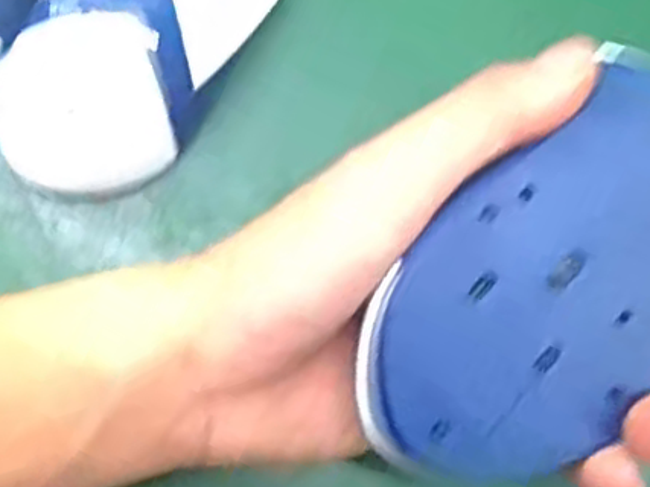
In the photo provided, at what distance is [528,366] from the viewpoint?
25.3cm

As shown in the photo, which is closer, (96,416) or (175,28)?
(96,416)

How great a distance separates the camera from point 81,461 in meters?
0.25

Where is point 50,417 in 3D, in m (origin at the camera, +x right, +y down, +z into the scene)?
(-0.070, 0.044, 0.241)

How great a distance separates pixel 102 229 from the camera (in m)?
0.30

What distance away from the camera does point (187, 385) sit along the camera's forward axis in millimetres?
245

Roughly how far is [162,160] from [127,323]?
7.3 cm

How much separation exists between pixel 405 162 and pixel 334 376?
6.1 cm

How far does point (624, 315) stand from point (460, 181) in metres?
0.06

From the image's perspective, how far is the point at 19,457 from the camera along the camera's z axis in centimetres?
24.2

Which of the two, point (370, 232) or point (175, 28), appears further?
point (175, 28)

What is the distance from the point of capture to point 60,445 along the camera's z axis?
0.801 feet

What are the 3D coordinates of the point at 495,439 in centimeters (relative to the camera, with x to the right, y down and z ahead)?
(4.0, 4.7, 25.3)

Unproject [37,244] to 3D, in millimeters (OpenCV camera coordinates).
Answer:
(-92, 0, 301)

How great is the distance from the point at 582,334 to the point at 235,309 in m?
0.09

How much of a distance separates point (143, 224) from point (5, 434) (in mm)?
88

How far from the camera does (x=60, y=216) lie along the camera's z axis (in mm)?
303

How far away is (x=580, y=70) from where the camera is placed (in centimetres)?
24.8

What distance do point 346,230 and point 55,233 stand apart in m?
0.11

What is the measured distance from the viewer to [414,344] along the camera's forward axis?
24.1 centimetres
